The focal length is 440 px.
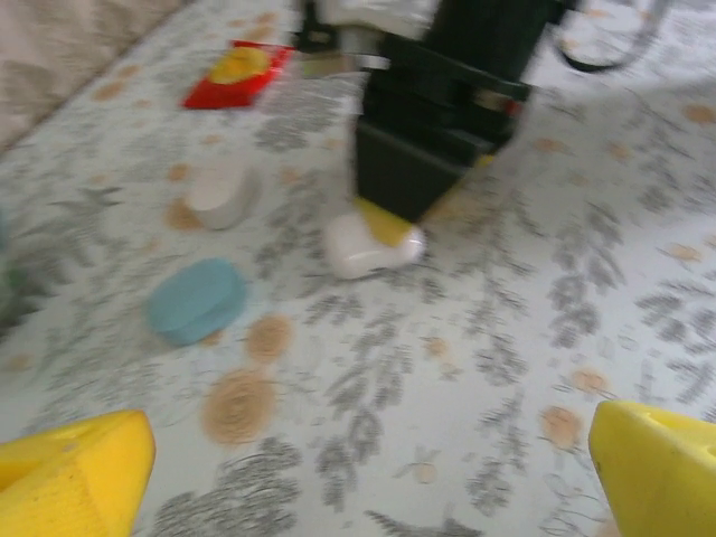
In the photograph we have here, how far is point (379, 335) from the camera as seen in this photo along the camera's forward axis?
0.803ft

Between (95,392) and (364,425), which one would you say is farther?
(95,392)

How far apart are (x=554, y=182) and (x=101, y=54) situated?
1.822ft

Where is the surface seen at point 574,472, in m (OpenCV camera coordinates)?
(0.092, 0.088, 0.187)

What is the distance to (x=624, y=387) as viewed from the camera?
204 millimetres

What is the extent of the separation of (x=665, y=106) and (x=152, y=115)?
45.2 cm

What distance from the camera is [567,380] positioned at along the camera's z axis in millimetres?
211

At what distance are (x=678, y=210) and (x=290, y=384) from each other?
0.248m

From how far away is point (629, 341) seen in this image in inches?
8.51

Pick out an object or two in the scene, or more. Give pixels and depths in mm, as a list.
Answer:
- red packet (237, 72): 425 mm

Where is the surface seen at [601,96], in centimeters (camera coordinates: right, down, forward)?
(18.3, -13.2, 33.0)

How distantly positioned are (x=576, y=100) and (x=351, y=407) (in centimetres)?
28.6

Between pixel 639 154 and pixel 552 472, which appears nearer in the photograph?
pixel 552 472

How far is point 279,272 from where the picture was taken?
0.936 ft

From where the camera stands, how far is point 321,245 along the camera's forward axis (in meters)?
0.293

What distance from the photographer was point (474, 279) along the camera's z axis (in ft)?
0.837

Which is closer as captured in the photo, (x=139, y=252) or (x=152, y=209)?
(x=139, y=252)

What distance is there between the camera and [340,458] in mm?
209
